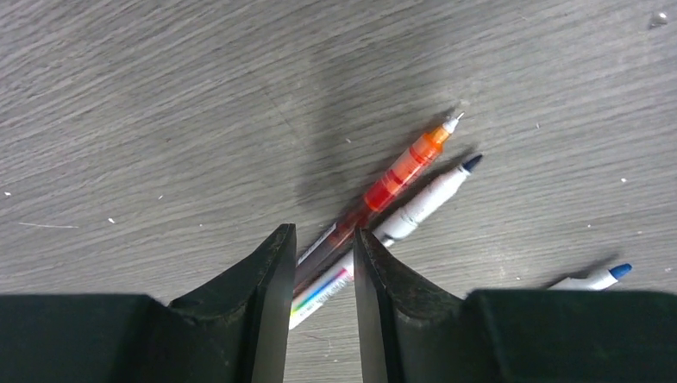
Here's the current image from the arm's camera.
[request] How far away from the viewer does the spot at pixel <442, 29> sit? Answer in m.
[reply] Relative to the camera, the spot at pixel <442, 29> sits at a depth of 0.113m.
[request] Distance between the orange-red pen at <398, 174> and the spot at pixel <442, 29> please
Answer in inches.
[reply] A string stretched from the orange-red pen at <398, 174> to the spot at pixel <442, 29> would measure 2.0in.
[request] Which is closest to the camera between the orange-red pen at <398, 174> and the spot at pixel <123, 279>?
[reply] From the camera's viewpoint, the closer of the orange-red pen at <398, 174> and the spot at pixel <123, 279> is the orange-red pen at <398, 174>.
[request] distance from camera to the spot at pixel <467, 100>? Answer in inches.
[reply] The z-distance from the camera to the spot at pixel <467, 100> is 4.9in.
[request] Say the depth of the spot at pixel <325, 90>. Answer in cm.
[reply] Seen from the camera, the spot at pixel <325, 90> lies at a depth of 12.8cm.
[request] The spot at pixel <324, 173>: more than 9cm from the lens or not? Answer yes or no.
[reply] yes
